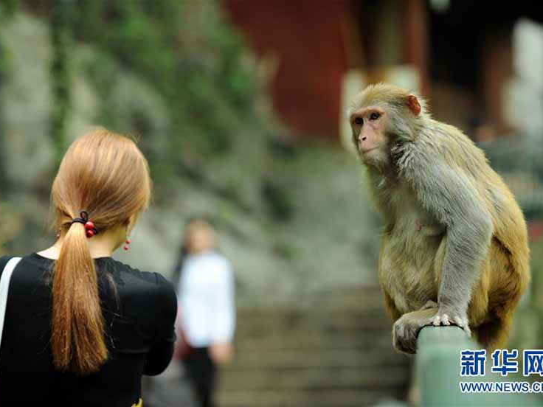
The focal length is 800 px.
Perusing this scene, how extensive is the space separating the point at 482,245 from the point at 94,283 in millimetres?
1552

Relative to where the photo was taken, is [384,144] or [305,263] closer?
[384,144]

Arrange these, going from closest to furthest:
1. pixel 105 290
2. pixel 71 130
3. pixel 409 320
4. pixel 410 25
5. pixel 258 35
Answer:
pixel 105 290
pixel 409 320
pixel 71 130
pixel 410 25
pixel 258 35

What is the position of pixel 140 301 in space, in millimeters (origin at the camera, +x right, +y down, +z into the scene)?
(-393, 296, 2381)

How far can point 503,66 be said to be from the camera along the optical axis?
14554 millimetres

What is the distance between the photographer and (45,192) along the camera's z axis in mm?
9830

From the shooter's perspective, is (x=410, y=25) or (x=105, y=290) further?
(x=410, y=25)

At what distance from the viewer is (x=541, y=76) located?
13930mm

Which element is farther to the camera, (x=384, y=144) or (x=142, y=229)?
(x=142, y=229)

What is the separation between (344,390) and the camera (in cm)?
901

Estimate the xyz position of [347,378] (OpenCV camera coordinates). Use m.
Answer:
(0.86, 2.00, 9.12)

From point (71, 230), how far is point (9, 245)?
277 inches

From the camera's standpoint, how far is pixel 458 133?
3360mm

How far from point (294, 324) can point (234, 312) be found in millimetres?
775

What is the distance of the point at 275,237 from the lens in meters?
13.5

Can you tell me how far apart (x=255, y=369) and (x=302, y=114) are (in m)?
7.20

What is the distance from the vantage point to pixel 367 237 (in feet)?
44.5

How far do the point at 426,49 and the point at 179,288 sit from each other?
833 cm

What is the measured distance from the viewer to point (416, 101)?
3.30 meters

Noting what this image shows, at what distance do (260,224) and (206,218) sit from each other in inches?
73.5

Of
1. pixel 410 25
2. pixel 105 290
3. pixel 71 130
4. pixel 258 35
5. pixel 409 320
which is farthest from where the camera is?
pixel 258 35

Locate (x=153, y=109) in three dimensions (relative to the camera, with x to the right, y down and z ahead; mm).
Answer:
(-1820, -1455, 12279)

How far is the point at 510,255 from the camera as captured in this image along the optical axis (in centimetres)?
334
